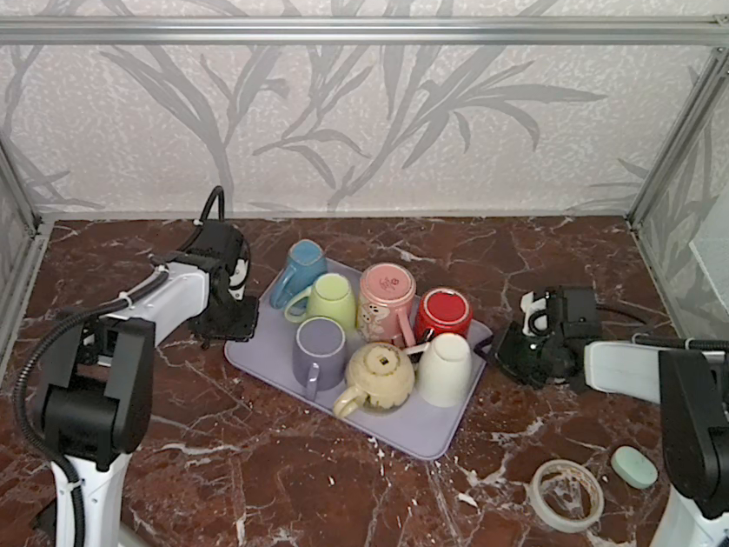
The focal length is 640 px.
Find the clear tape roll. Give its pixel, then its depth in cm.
(566, 496), 89.6 cm
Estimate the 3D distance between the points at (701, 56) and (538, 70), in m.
0.255
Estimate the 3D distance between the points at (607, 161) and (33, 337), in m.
1.079
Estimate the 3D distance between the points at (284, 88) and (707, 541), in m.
0.843
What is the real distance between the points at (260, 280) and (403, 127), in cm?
37.4
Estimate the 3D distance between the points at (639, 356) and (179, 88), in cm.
79.6
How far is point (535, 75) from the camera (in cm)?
106.2
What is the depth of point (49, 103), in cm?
108.2
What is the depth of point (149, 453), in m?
0.935
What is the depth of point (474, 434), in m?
0.954
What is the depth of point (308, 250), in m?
1.047
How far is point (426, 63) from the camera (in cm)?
104.4
